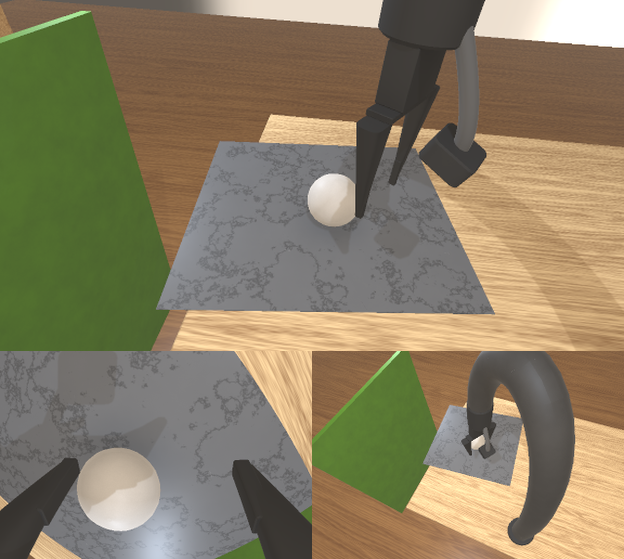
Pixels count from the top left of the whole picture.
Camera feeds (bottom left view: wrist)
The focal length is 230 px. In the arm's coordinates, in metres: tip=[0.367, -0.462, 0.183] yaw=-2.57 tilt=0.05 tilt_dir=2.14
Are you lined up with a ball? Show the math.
Ball: pixel (118, 489)
Where the gripper would land: (166, 389)
Error right in the picture: about -0.033 m
Error up in the picture: about -0.055 m
Picture right, in the arm's axes = (cos(yaw), sin(yaw)) = (cos(-2.57), sin(-2.57)) = (-0.841, -0.541)
Picture up, in the arm's axes = (-sin(yaw), cos(yaw)) = (0.541, -0.841)
Move = error right * picture right + error up * picture up = -0.033 * (-0.841, -0.541) + (-0.055) * (0.541, -0.841) = (-0.002, 0.064) m
New position = tip + move = (0.367, -0.462) + (-0.002, 0.064) = (0.365, -0.398) m
Distance to move = sqrt((-0.002)^2 + 0.064^2) = 0.064 m
Lined up (within 0.02 m)? 0.064 >= 0.02, so no
